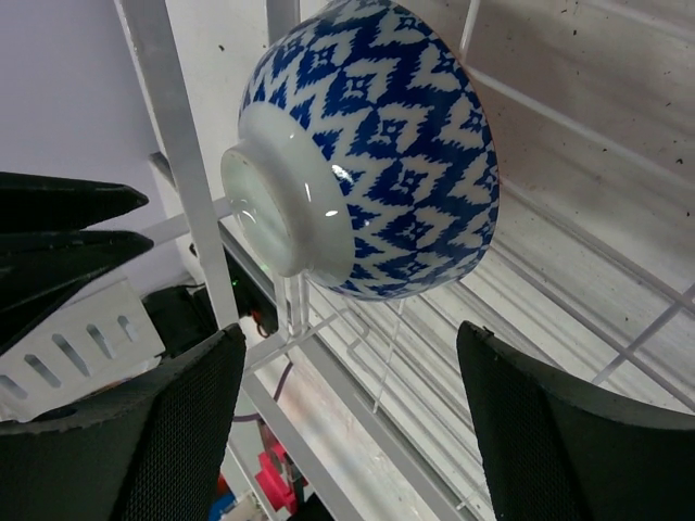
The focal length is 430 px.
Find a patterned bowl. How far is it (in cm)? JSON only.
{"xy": [361, 181], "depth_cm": 11.9}
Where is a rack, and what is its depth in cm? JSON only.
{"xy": [584, 277], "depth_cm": 17.9}
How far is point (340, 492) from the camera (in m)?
0.297
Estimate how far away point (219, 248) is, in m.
0.233
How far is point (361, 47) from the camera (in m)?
0.118
